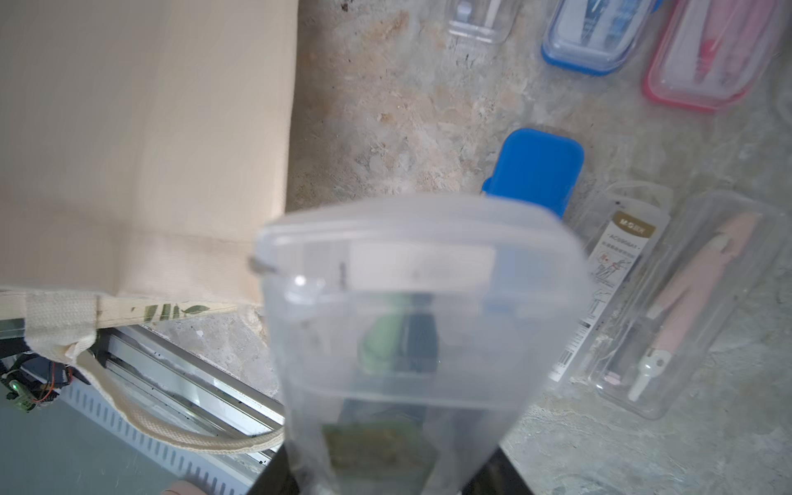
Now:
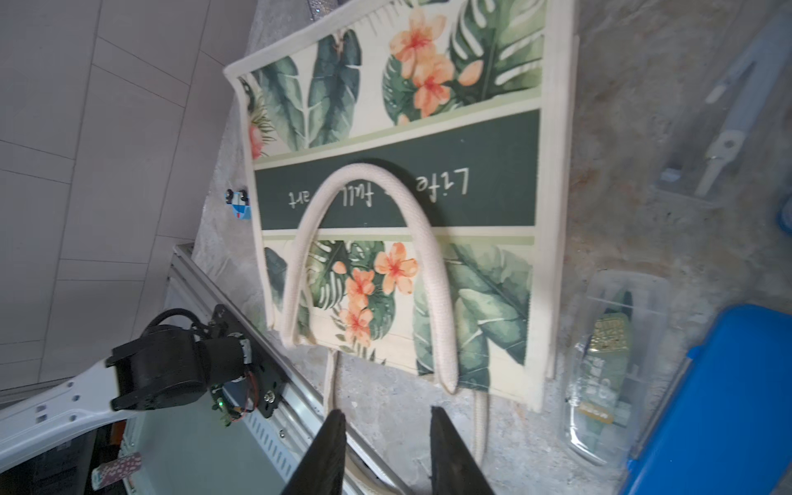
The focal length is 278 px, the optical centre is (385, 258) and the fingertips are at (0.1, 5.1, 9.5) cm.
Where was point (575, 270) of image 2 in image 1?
[397, 128]
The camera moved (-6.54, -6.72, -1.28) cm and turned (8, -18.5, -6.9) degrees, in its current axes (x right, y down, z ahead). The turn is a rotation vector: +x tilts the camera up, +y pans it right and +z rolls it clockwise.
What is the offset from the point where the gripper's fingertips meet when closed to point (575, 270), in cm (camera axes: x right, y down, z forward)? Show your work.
Same point in image 1: (397, 128)
Lens distortion: small, but non-square pixels can throw off triangulation
Estimated depth ≈ 22.5 cm
Right of the camera = (x - centre x) * depth / focal length = (575 - 385) * 22.5 / 278 = 15.4 cm
Down from the camera = (y - centre y) * depth / focal length = (270 - 258) * 22.5 / 278 = 1.0 cm
Offset = (right, down, depth) - fingertips = (15.4, 1.0, 22.5) - (0.1, 5.1, 9.5) = (15.3, -4.1, 13.0) cm
Is that point where the fingertips would close? no
